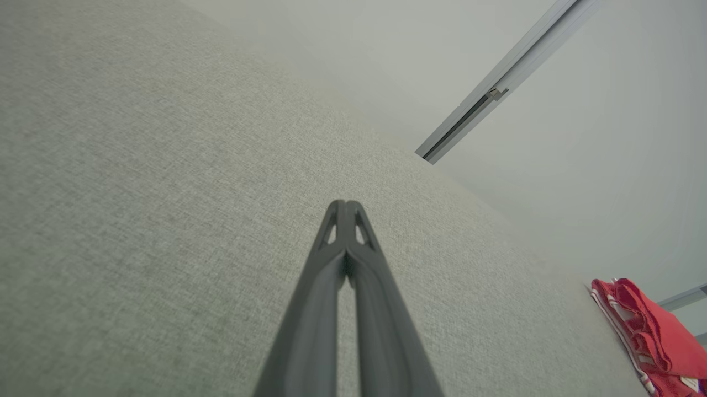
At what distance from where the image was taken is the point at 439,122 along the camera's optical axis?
2.271 ft

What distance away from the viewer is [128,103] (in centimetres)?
17.9

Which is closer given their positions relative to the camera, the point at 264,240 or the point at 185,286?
the point at 185,286

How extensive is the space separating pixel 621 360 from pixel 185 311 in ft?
1.63

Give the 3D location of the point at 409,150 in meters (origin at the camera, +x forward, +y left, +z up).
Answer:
(0.422, -0.086, 0.057)

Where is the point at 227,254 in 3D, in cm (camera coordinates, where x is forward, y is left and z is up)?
(14.7, 6.9, -3.7)

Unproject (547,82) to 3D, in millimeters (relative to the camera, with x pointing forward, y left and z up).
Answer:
(603, -437, 236)

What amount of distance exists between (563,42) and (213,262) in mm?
741

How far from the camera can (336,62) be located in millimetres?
639

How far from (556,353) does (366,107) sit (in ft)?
1.96

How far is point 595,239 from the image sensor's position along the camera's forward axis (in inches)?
32.23

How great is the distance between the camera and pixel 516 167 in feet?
2.39

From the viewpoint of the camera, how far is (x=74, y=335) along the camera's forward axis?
9.7 cm

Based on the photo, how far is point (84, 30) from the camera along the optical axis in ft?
0.68

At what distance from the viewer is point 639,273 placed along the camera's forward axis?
2.848 feet

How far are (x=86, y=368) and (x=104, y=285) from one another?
32 millimetres

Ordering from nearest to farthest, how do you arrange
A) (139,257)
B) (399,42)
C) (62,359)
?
(62,359) < (139,257) < (399,42)

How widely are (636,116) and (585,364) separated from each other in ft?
2.11

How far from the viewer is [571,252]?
2.830 feet

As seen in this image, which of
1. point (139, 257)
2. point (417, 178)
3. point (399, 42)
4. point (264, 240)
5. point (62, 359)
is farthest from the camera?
point (399, 42)

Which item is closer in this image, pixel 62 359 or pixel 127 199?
pixel 62 359

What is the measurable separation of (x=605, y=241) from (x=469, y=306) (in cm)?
90.9

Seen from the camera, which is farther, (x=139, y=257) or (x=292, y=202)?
(x=292, y=202)
